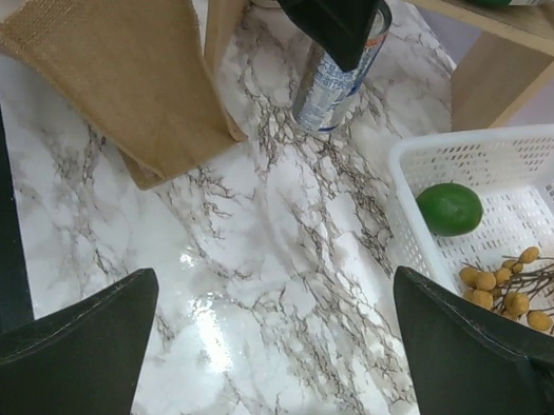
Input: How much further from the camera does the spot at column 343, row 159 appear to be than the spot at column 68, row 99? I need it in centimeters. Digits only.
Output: 24.3
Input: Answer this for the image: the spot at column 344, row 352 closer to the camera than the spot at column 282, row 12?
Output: yes
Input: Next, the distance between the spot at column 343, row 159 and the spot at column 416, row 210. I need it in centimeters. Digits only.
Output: 17.3
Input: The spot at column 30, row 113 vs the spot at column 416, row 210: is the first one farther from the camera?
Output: yes
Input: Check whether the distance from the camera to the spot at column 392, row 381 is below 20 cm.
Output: no
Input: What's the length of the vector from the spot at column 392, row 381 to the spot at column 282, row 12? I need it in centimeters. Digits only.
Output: 59.4
